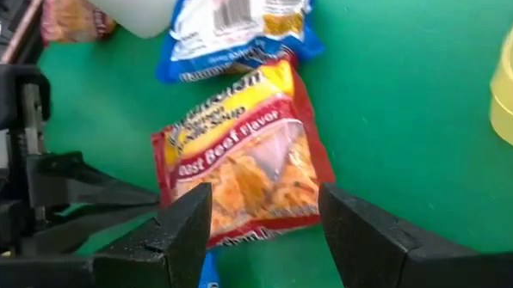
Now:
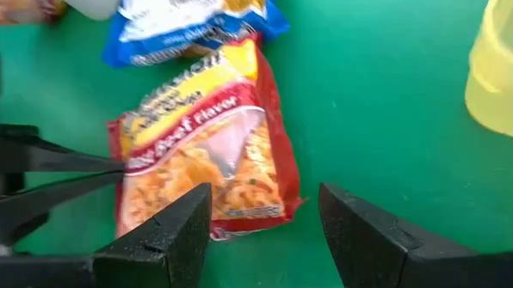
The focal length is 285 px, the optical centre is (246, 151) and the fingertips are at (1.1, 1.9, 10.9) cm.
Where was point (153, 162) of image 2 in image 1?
[203, 169]
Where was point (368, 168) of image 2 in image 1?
[397, 178]
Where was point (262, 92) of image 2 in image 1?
[299, 107]
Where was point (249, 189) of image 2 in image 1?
[293, 190]
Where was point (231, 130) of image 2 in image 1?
[275, 140]
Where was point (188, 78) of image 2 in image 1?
[231, 95]
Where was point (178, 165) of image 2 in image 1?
[227, 171]
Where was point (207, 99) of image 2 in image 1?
[250, 113]
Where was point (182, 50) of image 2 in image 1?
[225, 68]
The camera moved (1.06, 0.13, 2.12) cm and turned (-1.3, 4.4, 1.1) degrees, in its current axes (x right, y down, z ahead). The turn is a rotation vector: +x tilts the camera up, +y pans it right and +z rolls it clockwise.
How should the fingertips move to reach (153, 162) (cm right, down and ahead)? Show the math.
Match in image 1: (203, 169)
Lens distortion: small
With the camera's turn undone = (203, 169) rotated by (1.3, -4.4, -1.1) degrees = (181, 164)
Parallax in x = 181 − 153 = 28 px
Pixels from centre = 181 − 246 = -65 px
Depth = (focal length × move right − pixels from centre × move ahead) / parallax = (285 × 1.06 − (-65) × 2.12) / 28 = (302.1 − (-137.8)) / 28 = 439.9 / 28 = 15.7 cm
Right of the camera = (x − centre x) × depth / focal length = (153 − 246) × 15.7 / 285 = -5.1 cm
Down from the camera = (y − centre y) × depth / focal length = (162 − 151) × 15.7 / 285 = 0.6 cm
From the fingertips = (right, down, depth) − fingertips = (-5.1, 0.6, 15.7) − (1.1, 1.9, 10.9) = (-6.2, -1.3, 4.8) cm
If I closed now, would that point be between the fingertips? no
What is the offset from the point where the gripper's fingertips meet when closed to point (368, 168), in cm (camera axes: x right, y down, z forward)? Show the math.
Match in image 1: (397, 178)
Lens distortion: small
With the camera's turn undone = (397, 178) rotated by (1.3, -4.4, -1.1) degrees = (370, 168)
Parallax in x = 370 − 368 = 2 px, too small to triangulate
Depth by eye ≈ 15.1 cm
Right of the camera = (x − centre x) × depth / focal length = (368 − 246) × 15.1 / 285 = 6.5 cm
Down from the camera = (y − centre y) × depth / focal length = (168 − 151) × 15.1 / 285 = 0.9 cm
From the fingertips = (right, down, depth) − fingertips = (6.5, 0.9, 15.1) − (1.1, 1.9, 10.9) = (5.4, -1.0, 4.2) cm
If I closed now, would that point be between the fingertips? no
